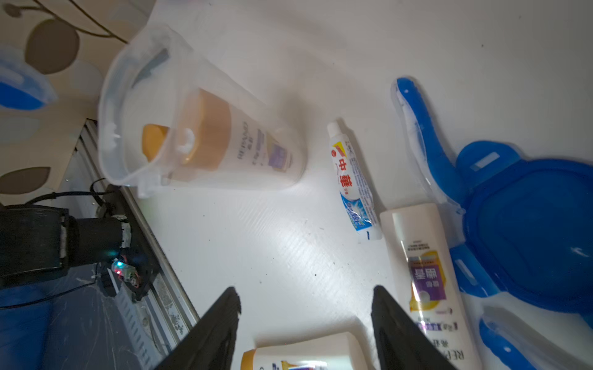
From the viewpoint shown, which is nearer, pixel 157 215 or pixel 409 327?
pixel 409 327

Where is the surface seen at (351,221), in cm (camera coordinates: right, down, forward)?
(4.4, 3.3, 18.2)

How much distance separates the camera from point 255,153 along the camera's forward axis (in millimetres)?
147

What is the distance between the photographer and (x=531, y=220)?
0.438 ft

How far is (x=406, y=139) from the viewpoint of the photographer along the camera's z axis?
0.585 ft

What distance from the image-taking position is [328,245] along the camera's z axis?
0.197 m

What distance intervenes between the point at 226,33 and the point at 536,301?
40.0 centimetres

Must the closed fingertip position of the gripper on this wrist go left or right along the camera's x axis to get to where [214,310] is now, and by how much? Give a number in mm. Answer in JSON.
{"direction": "left", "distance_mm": 34}

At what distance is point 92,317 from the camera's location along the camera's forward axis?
0.364 meters

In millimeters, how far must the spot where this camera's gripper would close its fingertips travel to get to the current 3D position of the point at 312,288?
114

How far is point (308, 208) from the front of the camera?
21.0 cm

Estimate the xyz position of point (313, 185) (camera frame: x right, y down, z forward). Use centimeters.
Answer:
(1.2, 0.4, 21.0)

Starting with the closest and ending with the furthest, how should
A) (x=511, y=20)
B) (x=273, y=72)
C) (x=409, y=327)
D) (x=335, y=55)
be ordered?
(x=409, y=327) < (x=511, y=20) < (x=335, y=55) < (x=273, y=72)

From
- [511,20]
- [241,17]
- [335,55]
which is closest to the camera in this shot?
[511,20]

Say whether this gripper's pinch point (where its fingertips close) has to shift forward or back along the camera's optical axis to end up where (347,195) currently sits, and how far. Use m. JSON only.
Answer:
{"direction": "forward", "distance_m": 0.086}

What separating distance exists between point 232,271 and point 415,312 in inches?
7.42

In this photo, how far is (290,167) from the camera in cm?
19.4

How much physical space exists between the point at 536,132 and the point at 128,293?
49.8 cm

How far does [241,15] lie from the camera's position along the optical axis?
0.283 metres

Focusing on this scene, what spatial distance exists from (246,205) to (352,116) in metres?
0.148

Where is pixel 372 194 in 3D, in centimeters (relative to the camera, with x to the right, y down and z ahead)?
(6.4, 1.1, 18.5)

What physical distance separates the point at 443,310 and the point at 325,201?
4.52 inches

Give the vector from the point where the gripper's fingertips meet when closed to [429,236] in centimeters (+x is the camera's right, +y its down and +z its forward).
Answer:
(9.1, -1.3, 5.3)

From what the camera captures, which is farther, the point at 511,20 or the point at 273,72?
the point at 273,72

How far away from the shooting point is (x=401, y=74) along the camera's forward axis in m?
0.185

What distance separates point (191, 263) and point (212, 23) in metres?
0.325
